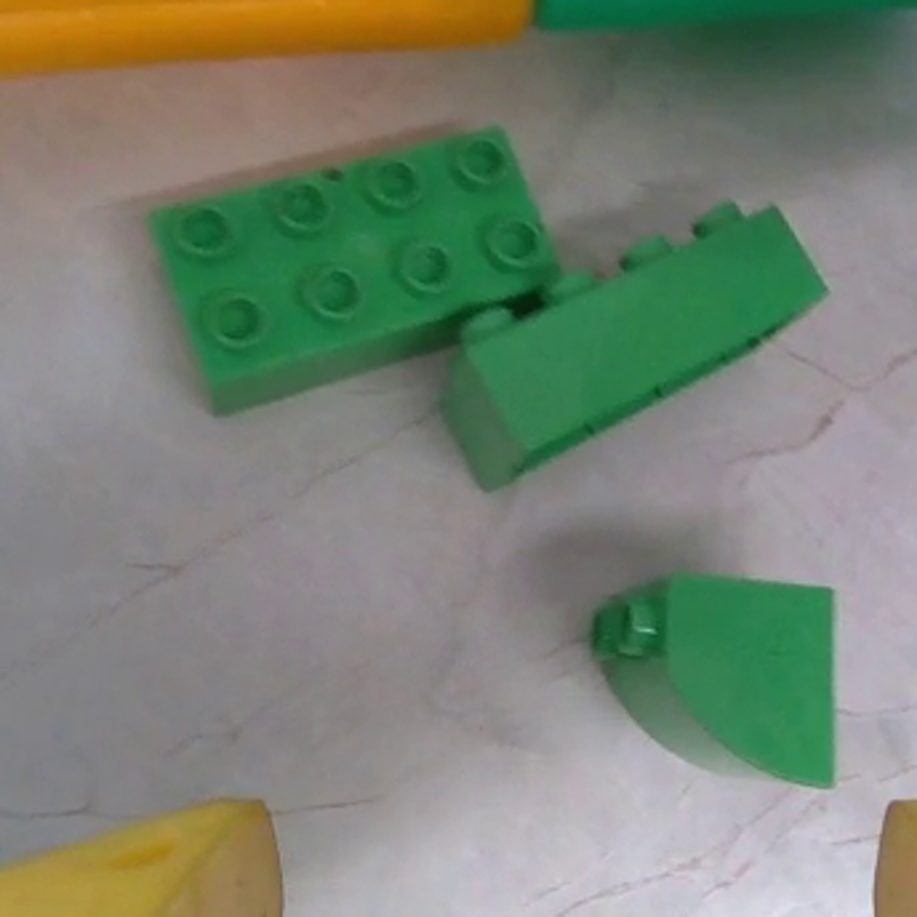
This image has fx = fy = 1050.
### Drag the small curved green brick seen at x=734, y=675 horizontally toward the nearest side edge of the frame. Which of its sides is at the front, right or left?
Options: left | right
right

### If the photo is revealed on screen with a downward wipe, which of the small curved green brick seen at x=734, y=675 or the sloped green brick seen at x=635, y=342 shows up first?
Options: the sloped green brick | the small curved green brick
the sloped green brick

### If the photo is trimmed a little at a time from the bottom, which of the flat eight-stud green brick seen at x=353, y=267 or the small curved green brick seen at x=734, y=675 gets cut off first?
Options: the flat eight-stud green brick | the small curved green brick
the small curved green brick

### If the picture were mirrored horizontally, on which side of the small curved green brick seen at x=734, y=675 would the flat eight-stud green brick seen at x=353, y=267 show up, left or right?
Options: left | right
right

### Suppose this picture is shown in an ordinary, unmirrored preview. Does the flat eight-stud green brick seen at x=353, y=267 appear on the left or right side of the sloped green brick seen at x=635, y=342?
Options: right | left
left

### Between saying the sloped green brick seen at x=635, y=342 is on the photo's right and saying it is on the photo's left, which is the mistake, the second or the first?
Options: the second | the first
the second

